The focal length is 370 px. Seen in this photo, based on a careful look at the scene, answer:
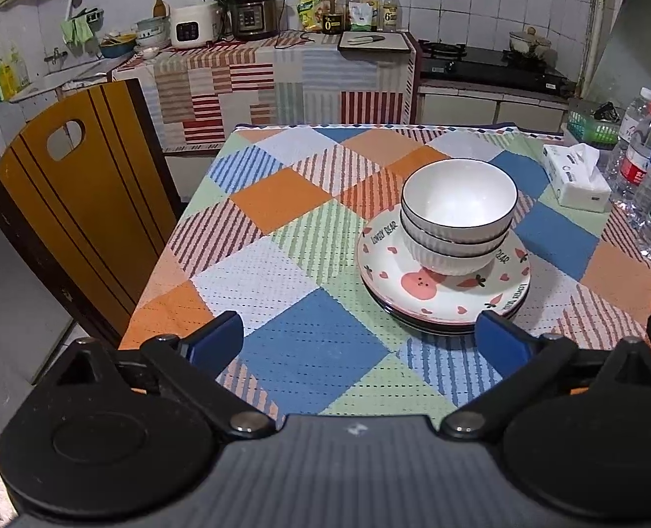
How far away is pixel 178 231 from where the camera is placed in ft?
1.688

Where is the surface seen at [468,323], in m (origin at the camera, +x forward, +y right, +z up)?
(0.320, 0.130, -0.056)

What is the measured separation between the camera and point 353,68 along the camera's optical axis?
1.261 meters

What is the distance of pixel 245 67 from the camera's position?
1.288 m

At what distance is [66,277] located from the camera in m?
0.479

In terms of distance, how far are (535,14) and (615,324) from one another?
1.746m

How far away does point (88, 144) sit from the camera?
540 mm

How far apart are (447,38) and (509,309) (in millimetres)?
1662

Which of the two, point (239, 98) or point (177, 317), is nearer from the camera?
point (177, 317)

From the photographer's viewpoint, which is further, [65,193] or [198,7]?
[198,7]

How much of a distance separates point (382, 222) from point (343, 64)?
1.075 m

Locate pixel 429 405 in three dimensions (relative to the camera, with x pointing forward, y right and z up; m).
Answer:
(0.319, 0.095, -0.134)

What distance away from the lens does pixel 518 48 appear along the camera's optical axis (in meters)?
1.272

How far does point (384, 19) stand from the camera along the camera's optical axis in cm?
141.4

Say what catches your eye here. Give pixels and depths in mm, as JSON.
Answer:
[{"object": "tabletop", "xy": [301, 219], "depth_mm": 522}, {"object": "tissue pack", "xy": [575, 177], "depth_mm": 481}]

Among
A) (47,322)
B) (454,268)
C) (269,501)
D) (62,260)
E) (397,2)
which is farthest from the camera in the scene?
(397,2)

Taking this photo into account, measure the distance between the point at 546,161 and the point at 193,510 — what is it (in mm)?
699

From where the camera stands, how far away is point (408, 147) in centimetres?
65.8
